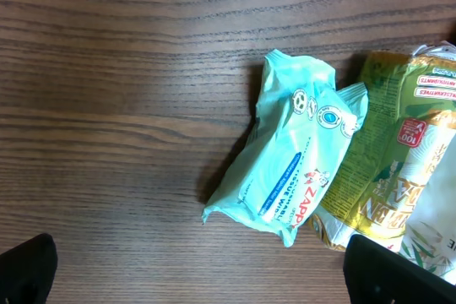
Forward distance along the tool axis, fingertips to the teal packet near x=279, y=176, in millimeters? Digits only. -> 78
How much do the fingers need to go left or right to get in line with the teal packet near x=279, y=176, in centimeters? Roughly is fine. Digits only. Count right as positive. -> +5
